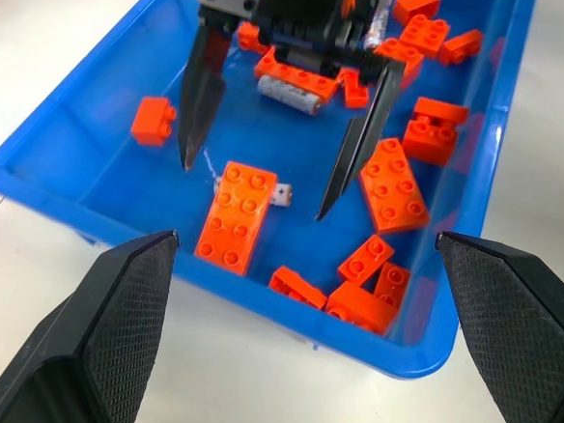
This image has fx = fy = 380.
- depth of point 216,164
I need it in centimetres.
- 24.7 cm
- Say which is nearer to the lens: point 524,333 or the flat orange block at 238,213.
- Point 524,333
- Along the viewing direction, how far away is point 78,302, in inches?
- 2.5 in
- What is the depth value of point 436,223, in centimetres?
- 20.1 cm
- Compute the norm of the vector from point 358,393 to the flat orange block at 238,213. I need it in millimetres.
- 110 mm
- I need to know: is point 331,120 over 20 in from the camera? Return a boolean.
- False
